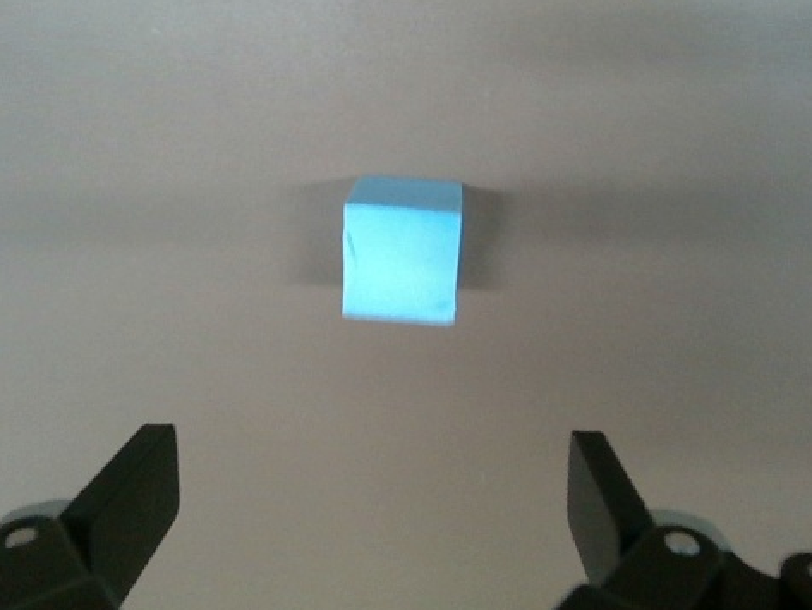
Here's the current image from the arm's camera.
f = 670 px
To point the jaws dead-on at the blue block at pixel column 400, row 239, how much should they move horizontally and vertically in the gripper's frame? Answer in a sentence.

The lateral and vertical move bringing the gripper in line with the blue block at pixel column 400, row 239 is 0.002 meters to the right and 0.035 meters up.

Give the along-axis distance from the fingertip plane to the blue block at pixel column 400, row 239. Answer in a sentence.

Measured along the approach axis, the fingertips are short of the blue block at pixel column 400, row 239 by 0.182 meters.

